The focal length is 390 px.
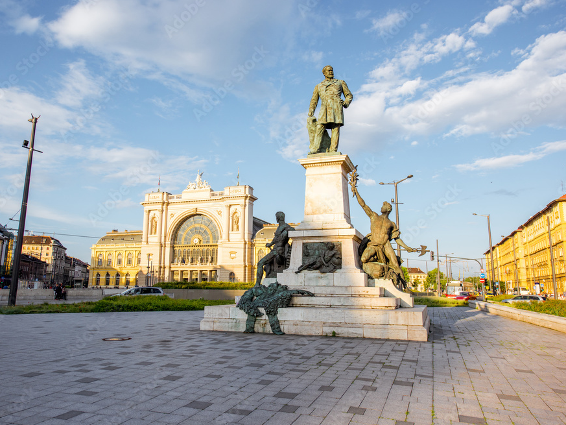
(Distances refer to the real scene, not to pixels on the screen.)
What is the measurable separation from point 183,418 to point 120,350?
4265mm

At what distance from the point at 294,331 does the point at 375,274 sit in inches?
116

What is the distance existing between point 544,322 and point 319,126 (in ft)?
31.9

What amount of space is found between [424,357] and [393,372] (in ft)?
5.02

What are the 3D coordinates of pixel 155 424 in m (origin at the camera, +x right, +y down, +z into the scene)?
(-1.20, 1.98, 3.64)

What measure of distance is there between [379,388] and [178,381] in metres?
2.60

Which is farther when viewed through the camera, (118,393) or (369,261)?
(369,261)

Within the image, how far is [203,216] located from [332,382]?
75.6m

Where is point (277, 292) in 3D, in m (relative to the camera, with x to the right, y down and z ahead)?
(-0.16, 2.09, 10.23)

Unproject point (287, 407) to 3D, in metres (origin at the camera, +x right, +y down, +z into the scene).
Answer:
(0.05, 2.08, 4.22)

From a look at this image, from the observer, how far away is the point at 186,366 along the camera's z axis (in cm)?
610

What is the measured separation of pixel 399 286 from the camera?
11.4 m

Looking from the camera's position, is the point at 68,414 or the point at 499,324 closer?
the point at 68,414

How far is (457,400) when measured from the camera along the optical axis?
4.60 meters

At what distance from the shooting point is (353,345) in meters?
8.05

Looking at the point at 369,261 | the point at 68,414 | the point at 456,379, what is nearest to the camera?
the point at 68,414

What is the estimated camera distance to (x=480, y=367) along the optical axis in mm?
6415

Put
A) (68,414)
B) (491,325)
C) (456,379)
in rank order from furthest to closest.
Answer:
(491,325) → (456,379) → (68,414)

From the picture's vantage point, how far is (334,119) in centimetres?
1272

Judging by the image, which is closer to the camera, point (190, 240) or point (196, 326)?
point (196, 326)

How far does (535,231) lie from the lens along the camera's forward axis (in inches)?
2763

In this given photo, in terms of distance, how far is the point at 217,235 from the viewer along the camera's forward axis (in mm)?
76804

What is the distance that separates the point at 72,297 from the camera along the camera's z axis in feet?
137
